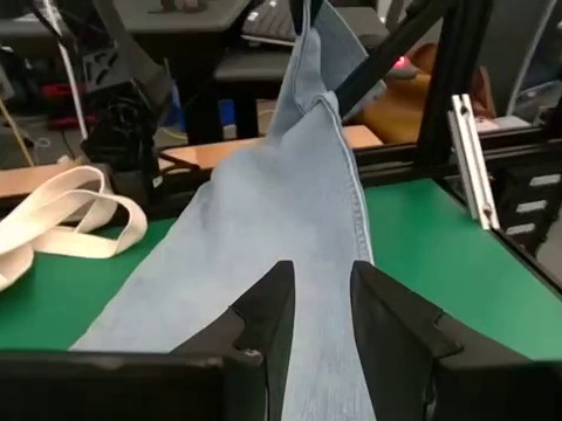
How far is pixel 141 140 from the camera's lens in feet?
1.224

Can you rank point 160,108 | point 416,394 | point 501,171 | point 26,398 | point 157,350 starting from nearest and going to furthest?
point 26,398 → point 416,394 → point 157,350 → point 160,108 → point 501,171

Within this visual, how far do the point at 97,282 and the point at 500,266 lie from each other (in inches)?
15.05

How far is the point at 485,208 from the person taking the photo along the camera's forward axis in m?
0.414

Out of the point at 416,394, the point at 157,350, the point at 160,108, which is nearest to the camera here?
the point at 416,394

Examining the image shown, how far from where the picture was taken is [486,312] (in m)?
0.319

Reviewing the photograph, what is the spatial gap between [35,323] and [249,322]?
324 mm

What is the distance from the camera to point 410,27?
372 millimetres

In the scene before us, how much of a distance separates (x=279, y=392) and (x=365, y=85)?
0.367 meters

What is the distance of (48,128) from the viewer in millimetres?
2550

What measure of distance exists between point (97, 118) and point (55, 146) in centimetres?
234.9

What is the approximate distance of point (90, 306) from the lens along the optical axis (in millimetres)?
326

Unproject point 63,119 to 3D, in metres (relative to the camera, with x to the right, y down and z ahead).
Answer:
(-1.517, -0.634, 2.613)

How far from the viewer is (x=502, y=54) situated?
103.7 cm

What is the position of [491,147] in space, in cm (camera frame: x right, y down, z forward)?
(29.6, -8.8, 53.5)

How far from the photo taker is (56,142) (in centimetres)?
238.2

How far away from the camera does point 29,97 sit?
2729 mm

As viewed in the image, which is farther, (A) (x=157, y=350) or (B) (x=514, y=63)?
(B) (x=514, y=63)

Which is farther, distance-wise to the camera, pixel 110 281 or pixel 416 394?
pixel 110 281

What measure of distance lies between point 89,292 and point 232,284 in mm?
131

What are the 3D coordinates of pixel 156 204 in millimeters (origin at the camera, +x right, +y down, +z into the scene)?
(-140, -7, 422)

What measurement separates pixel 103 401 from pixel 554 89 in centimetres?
211.6

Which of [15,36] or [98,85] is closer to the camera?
[98,85]
